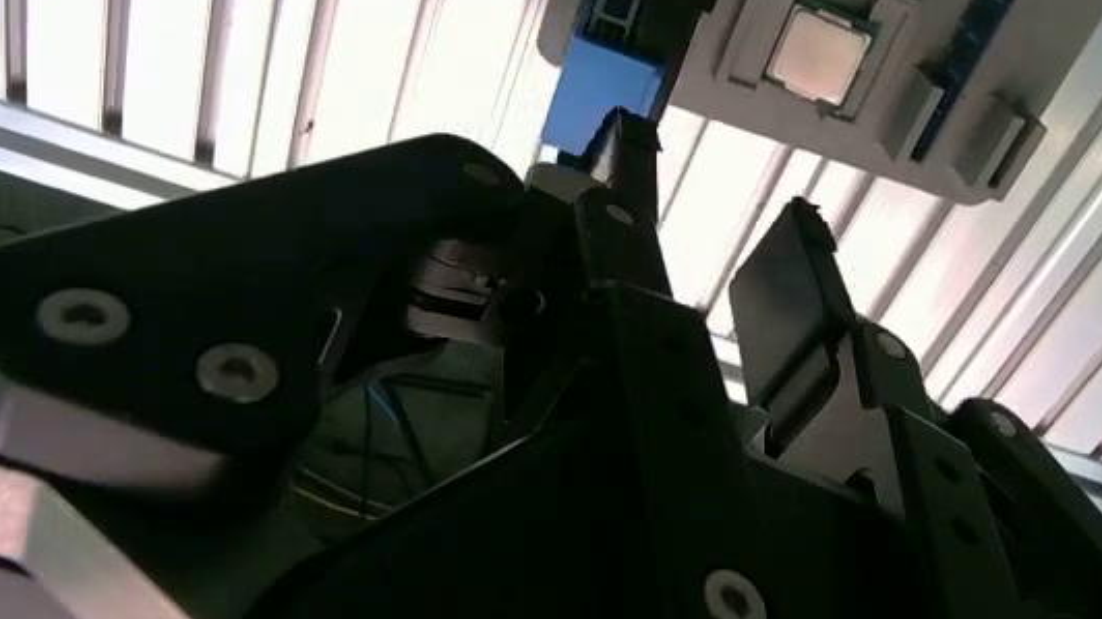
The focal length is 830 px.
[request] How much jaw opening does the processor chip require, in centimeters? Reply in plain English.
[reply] Width-wise, the processor chip comes in at 3.2 centimeters.
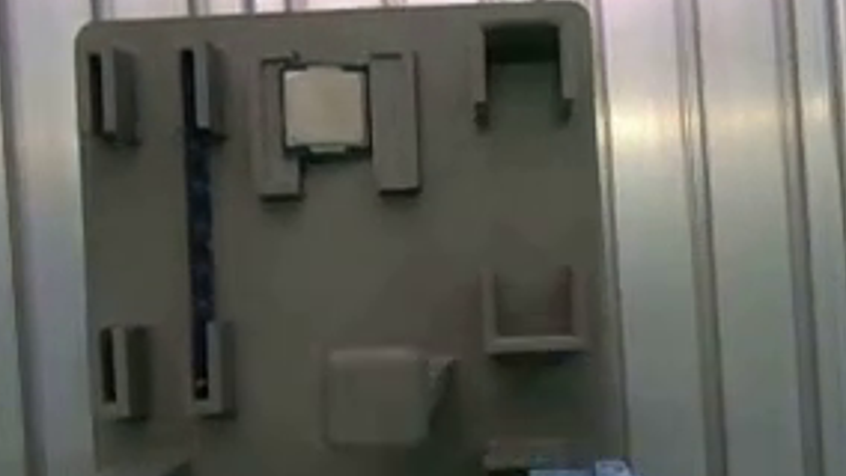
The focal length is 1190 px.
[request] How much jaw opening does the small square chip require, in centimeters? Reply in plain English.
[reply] Width-wise, the small square chip comes in at 3.4 centimeters.
